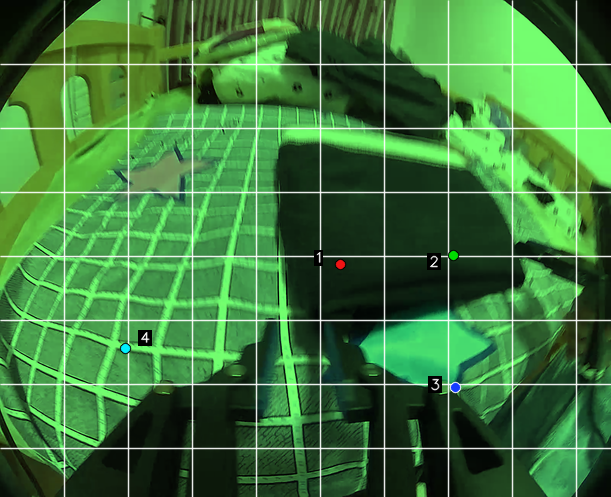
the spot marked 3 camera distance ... 0.132 meters
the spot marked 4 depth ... 0.118 meters
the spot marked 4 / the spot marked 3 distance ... 0.239 meters
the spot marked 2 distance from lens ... 0.169 meters
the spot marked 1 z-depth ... 0.153 meters
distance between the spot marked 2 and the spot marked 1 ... 0.104 meters
